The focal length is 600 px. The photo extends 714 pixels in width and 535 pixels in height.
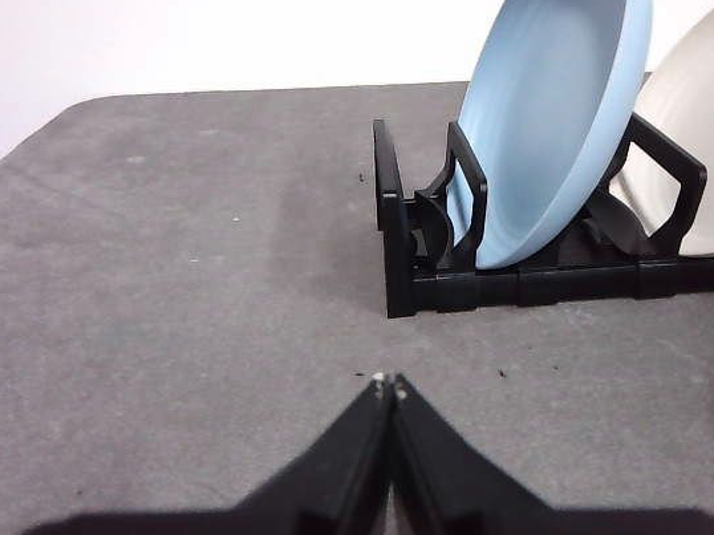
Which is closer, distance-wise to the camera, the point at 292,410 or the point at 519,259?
the point at 292,410

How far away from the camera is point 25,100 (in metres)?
0.757

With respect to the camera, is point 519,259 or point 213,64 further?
point 213,64

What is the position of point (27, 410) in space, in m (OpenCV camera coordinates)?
(-0.161, 0.071, 0.306)

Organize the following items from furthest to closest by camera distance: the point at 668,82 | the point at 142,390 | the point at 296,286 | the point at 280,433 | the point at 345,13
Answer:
the point at 345,13 > the point at 668,82 > the point at 296,286 > the point at 142,390 > the point at 280,433

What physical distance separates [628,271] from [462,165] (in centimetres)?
11.6

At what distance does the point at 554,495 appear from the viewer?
0.243 m

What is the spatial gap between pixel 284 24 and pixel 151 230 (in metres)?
0.367

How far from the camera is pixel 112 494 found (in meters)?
0.260

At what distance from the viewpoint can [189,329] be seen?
1.155 ft

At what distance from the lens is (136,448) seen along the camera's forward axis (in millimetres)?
281

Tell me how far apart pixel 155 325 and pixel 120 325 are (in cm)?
2.1

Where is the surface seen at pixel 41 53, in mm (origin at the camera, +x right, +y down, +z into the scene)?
(-366, -249, 728)

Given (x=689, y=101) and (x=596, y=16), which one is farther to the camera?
(x=689, y=101)

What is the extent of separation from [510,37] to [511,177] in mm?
98

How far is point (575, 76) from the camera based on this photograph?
0.333 m

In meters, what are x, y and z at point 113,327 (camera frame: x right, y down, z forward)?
(-0.141, 0.035, 0.359)

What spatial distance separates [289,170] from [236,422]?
294mm

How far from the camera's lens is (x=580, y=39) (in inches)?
13.22

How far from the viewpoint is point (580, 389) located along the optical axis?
0.954 feet

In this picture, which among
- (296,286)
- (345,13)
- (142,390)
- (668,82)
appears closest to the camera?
(142,390)

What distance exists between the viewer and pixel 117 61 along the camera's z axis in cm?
73.3

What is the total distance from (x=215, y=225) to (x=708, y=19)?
1.239 feet
